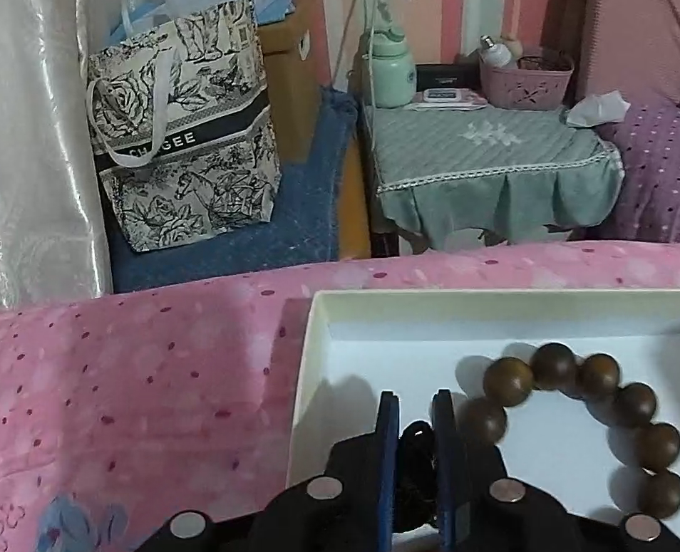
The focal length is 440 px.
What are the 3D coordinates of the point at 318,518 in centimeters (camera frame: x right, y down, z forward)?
(-0.5, 4.0, 6.7)

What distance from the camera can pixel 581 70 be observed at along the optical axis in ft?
2.446

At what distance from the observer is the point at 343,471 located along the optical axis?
0.081 m

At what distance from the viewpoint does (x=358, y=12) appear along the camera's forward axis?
0.800 metres

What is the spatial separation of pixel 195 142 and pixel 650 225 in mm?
721

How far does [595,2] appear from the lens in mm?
622

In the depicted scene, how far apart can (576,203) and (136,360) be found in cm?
76.6

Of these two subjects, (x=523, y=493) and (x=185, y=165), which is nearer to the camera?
(x=523, y=493)

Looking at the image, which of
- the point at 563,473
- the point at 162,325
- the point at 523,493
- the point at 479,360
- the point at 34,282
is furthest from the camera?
the point at 34,282

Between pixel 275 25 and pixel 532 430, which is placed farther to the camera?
pixel 275 25

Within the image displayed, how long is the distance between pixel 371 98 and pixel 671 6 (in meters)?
0.685

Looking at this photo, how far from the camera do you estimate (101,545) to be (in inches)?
5.19

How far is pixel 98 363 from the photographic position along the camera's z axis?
0.188 meters

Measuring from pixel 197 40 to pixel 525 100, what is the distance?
664 millimetres

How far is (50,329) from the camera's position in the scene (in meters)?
0.214

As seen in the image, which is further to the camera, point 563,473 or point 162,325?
point 162,325

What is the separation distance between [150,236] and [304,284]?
0.522 m

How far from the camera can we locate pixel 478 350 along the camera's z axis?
17.0cm

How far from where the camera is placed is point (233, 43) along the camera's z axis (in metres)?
0.487

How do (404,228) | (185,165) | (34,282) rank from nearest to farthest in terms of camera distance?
(34,282)
(185,165)
(404,228)

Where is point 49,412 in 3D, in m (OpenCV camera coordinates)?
(-0.147, 0.063, 0.176)

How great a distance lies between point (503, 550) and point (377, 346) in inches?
4.77

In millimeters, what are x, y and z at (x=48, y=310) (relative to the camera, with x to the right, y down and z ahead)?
(-183, 18, 231)
